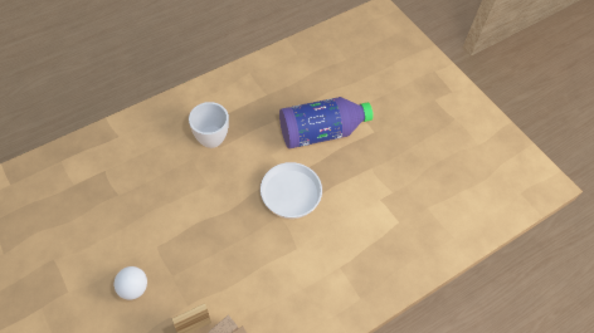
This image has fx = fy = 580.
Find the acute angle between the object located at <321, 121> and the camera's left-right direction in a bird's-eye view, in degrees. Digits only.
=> 16
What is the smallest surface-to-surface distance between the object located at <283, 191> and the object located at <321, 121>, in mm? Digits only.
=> 23
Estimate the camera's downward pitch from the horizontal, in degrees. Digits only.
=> 60
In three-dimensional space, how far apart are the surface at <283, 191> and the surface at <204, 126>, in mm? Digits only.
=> 170
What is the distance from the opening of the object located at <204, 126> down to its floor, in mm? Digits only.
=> 49
